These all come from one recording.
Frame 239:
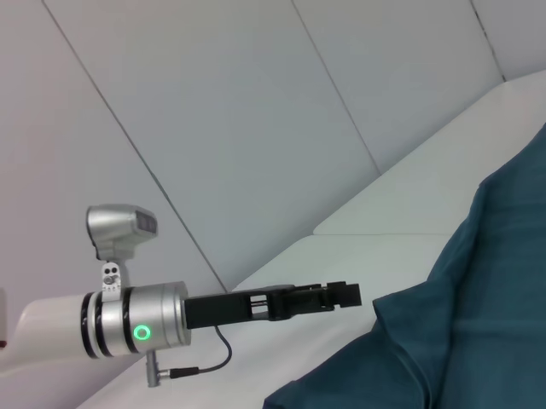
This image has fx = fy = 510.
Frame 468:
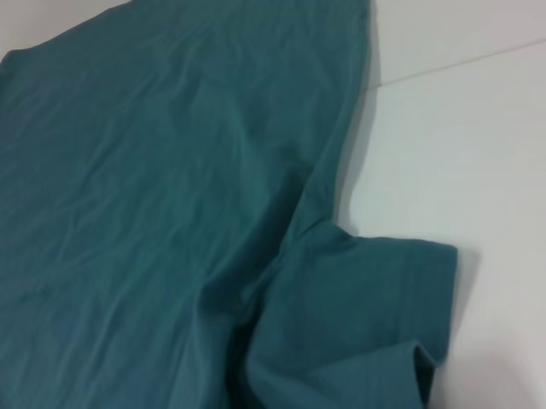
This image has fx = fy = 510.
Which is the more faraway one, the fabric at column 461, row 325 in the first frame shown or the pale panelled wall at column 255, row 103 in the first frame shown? The pale panelled wall
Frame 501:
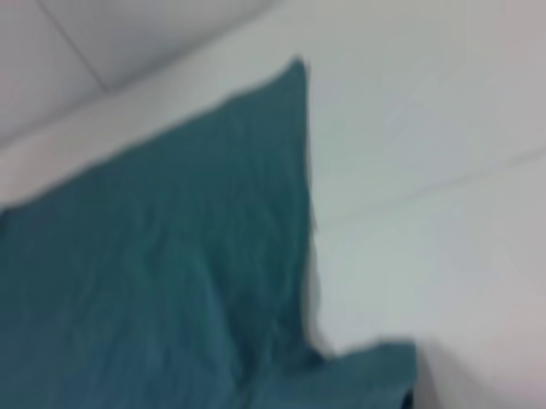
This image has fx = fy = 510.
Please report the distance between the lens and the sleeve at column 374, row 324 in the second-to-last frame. 24.9 centimetres
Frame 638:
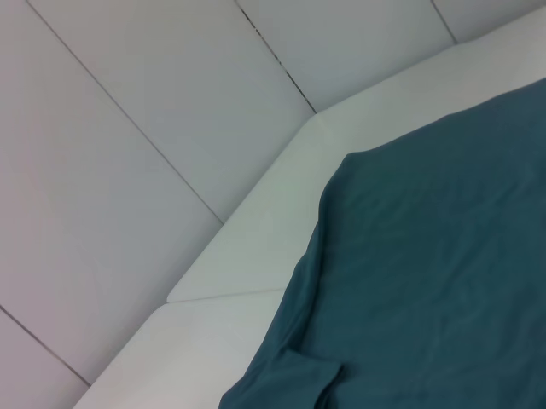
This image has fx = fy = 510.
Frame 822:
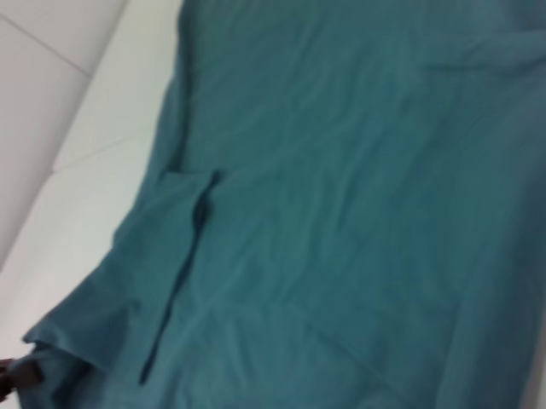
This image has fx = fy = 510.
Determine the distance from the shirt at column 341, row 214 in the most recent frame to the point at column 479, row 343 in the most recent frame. 12.4 centimetres
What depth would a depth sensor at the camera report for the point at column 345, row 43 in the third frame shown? 66.5 centimetres
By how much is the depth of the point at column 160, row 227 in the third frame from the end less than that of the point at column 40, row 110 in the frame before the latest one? 32.1 centimetres
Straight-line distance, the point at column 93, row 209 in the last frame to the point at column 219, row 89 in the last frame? 24.1 centimetres
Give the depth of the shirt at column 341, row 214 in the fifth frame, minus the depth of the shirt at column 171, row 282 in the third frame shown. -14.9 centimetres
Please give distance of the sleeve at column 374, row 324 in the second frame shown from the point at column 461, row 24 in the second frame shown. 23.4 centimetres
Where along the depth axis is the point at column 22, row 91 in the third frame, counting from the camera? 104.0 centimetres
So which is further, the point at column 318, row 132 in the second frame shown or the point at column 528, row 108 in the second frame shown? The point at column 318, row 132 in the second frame shown
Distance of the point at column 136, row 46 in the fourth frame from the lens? 100.1 centimetres
